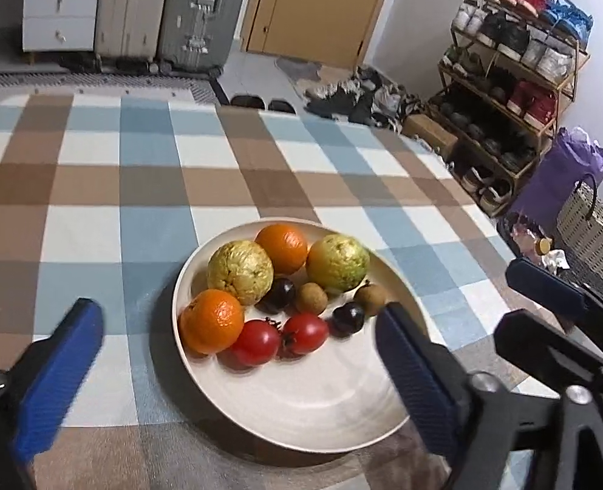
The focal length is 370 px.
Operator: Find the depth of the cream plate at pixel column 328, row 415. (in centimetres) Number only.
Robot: 26.4
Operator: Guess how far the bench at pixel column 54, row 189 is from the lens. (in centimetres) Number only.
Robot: 32.0
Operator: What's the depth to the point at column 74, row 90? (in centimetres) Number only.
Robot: 143.0
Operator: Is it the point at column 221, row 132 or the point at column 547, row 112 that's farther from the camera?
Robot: point at column 547, row 112
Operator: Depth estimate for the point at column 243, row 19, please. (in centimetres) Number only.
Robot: 231.8
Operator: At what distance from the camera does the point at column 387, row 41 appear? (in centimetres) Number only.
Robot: 278.4
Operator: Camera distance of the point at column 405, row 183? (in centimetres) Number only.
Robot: 57.7
